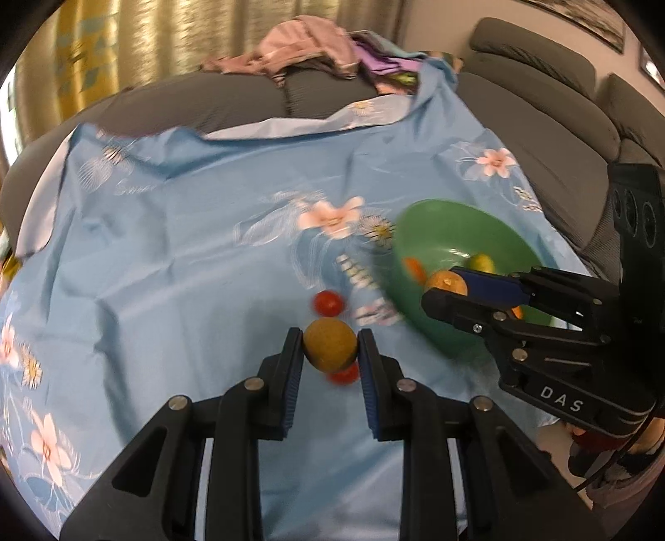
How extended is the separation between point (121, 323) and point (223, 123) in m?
0.431

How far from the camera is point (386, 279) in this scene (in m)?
0.284

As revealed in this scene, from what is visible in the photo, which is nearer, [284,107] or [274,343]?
[274,343]

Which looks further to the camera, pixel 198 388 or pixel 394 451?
pixel 198 388

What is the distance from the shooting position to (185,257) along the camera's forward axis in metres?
0.252

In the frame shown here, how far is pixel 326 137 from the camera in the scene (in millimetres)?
548

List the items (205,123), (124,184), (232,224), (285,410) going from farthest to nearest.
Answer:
1. (205,123)
2. (124,184)
3. (232,224)
4. (285,410)

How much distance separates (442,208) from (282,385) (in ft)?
0.965

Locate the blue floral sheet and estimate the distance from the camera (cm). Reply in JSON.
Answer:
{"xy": [175, 266], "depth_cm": 24.5}

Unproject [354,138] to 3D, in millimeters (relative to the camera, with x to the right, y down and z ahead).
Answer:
(50, -319, 551)

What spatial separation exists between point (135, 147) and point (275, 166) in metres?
0.276

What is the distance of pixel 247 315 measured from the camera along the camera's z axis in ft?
0.813

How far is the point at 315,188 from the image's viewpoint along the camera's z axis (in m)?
0.391

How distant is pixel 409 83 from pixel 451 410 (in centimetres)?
77.2

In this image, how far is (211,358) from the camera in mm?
211

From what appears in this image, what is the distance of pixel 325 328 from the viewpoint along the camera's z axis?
109 millimetres

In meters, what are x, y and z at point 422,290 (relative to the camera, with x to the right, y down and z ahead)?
(0.069, 0.014, 0.189)

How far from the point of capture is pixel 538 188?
1.727 feet
